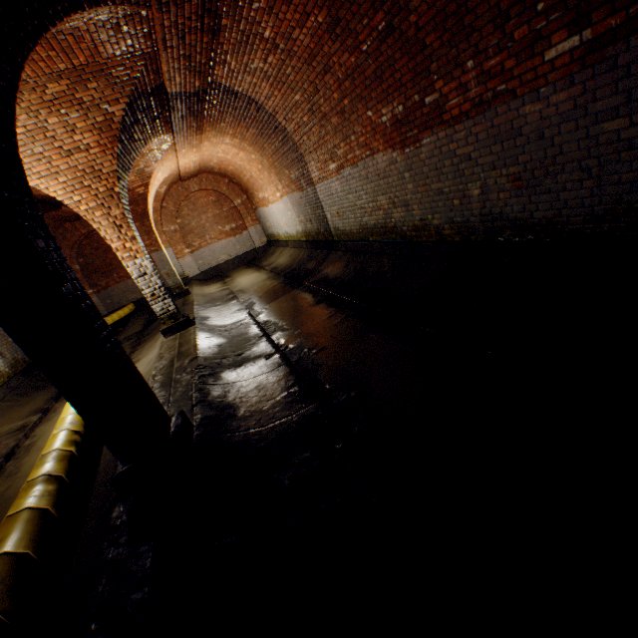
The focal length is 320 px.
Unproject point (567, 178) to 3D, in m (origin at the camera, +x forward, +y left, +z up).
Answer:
(3.26, -2.54, 1.43)

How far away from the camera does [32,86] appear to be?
4.37 meters

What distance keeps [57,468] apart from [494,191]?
235 inches

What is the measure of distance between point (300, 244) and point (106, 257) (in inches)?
400

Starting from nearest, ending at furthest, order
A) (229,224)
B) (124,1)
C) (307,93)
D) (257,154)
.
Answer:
(124,1), (307,93), (257,154), (229,224)

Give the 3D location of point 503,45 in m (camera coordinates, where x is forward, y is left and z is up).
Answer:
(3.16, -1.83, 2.71)

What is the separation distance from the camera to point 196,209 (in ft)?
52.8

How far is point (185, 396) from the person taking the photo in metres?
4.20

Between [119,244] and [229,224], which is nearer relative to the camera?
[119,244]

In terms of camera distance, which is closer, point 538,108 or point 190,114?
point 538,108

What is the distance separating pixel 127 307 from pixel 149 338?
7280mm

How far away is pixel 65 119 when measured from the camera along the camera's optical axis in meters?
5.03

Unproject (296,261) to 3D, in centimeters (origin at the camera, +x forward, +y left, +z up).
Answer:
(1130, 79, 203)

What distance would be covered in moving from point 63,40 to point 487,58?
4.92 m

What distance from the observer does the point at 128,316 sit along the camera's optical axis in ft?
53.2

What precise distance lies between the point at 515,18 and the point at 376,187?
3.36 m

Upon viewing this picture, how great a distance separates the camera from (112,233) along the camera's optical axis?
649cm

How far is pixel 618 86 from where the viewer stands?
261 cm

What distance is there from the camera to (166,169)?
1148 cm

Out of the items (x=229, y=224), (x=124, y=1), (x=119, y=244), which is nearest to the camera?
(x=124, y=1)

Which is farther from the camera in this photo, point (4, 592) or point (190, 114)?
point (190, 114)

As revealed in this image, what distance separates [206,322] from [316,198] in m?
4.54

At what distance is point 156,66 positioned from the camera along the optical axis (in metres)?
5.11
